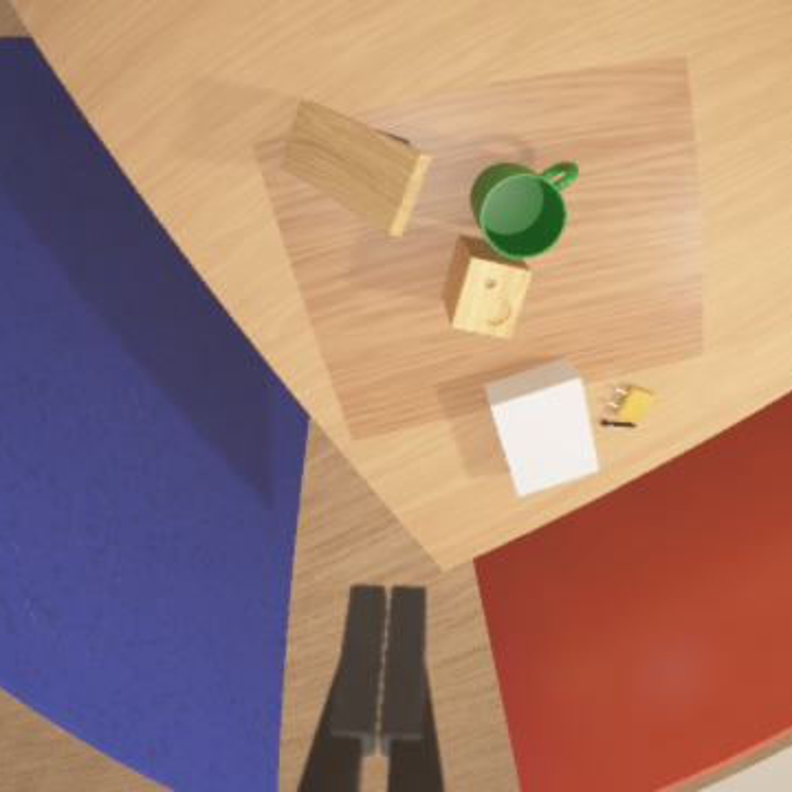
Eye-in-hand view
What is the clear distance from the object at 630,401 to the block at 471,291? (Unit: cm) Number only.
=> 17.3
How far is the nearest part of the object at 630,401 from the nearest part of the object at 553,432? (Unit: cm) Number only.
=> 3.1
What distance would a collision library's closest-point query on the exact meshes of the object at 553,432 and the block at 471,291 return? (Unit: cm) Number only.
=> 8.2
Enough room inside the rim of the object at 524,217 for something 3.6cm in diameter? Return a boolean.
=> true
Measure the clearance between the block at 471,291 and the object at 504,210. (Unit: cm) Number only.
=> 0.7
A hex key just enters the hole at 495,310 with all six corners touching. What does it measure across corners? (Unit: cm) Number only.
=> 2.8
